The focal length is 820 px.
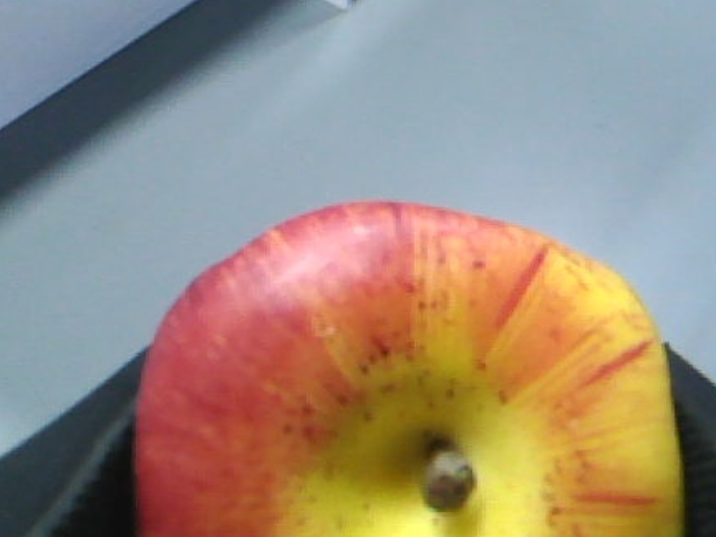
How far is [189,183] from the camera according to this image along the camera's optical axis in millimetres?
1630

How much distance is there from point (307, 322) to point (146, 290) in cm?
143.9

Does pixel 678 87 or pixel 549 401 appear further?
pixel 678 87

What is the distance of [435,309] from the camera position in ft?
0.310

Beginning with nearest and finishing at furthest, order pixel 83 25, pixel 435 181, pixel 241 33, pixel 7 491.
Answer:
pixel 7 491
pixel 435 181
pixel 83 25
pixel 241 33

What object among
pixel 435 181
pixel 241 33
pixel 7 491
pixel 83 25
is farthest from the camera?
pixel 241 33

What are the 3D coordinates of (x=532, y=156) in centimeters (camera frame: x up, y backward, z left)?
(23.0, -165.9, -36.1)

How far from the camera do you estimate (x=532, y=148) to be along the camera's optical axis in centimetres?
167.1

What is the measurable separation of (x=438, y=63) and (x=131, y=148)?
69.1 cm

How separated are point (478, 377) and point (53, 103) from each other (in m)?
1.840

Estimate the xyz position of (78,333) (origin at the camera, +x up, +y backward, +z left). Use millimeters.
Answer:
(-107, -1440, 467)

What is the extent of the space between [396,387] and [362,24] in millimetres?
1922

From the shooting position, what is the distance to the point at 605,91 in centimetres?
176.7

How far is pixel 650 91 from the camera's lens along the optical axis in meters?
1.764

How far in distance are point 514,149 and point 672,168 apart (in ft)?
1.059

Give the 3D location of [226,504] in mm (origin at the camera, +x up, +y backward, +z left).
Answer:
(-25, -90, 14)

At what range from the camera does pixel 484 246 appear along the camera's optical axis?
0.098m

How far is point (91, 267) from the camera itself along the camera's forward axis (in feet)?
4.989

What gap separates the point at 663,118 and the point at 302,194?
2.618ft

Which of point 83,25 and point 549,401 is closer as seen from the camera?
point 549,401

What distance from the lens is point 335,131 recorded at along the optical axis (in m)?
1.709

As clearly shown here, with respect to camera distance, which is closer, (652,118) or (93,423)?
(93,423)

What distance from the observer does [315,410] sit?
3.65 inches
